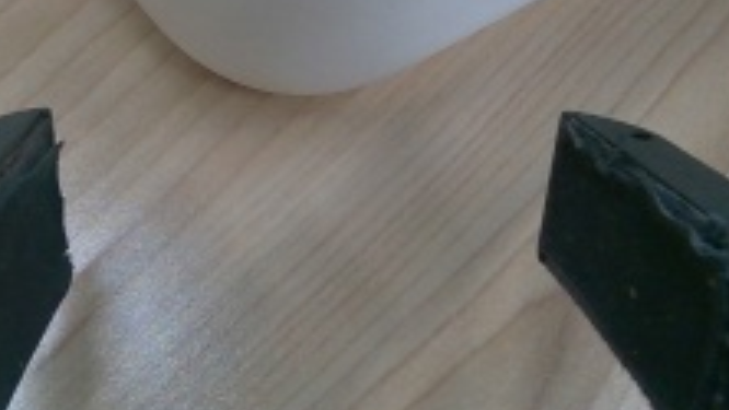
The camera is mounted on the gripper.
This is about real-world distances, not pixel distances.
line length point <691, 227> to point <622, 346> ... 2.1 centimeters
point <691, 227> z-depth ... 8.2 centimeters
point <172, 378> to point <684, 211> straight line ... 7.7 centimeters
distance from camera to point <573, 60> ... 15.8 centimeters
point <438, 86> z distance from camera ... 14.7 centimeters
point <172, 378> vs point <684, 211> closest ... point <684, 211>
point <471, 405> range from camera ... 12.5 centimeters
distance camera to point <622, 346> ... 9.6 centimeters
